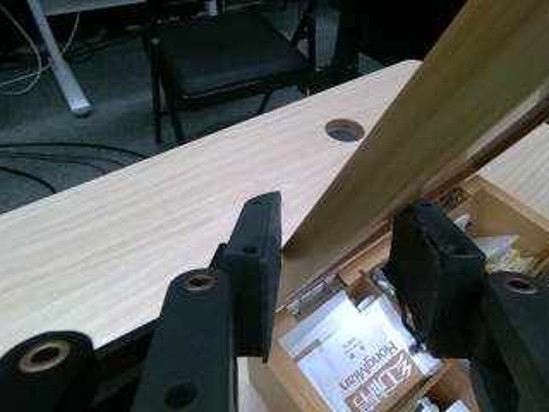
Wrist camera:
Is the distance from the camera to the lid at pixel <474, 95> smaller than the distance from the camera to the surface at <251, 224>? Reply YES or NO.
YES
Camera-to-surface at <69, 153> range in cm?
138.6 cm
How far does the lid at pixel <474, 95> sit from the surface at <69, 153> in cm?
154.0 cm
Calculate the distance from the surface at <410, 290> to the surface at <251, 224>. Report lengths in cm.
4.3 cm
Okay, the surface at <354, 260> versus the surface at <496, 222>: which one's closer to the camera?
The surface at <354, 260>
